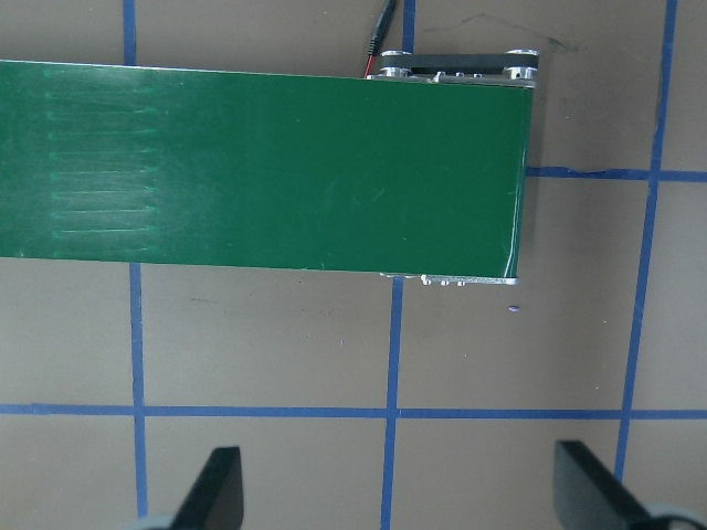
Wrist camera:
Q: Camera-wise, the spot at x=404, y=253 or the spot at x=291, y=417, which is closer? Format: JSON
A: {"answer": "spot at x=404, y=253"}
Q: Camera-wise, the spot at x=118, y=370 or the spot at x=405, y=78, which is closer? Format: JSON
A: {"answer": "spot at x=405, y=78"}
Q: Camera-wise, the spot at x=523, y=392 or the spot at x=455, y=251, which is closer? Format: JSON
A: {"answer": "spot at x=455, y=251"}
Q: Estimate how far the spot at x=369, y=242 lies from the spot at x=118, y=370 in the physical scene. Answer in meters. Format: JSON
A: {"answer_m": 0.28}
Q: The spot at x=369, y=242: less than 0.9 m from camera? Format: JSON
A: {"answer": true}
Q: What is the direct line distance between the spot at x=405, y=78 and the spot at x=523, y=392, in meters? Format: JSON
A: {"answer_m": 0.32}
